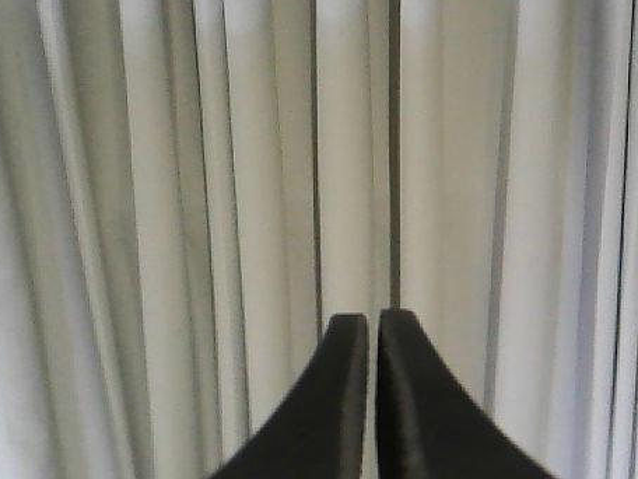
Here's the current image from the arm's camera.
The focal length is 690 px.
**Question:** Is the grey pleated curtain located at (371, 86) nearer the camera than point (379, 341), or is it the reverse?
**Answer:** point (379, 341)

**Question:** How much extra depth does point (628, 457) have over point (413, 73)? Roughly is fine.
**Answer:** roughly 154 mm

**Question:** From this vantage point, how far off is point (118, 52)? Roughly is fine.
**Answer:** roughly 878 mm

**Question:** Depth reading at point (179, 292)? Roughly is fine.
**Answer:** roughly 971 mm

**Question:** Depth reading at point (101, 52)? Roughly is fine.
**Answer:** roughly 871 mm

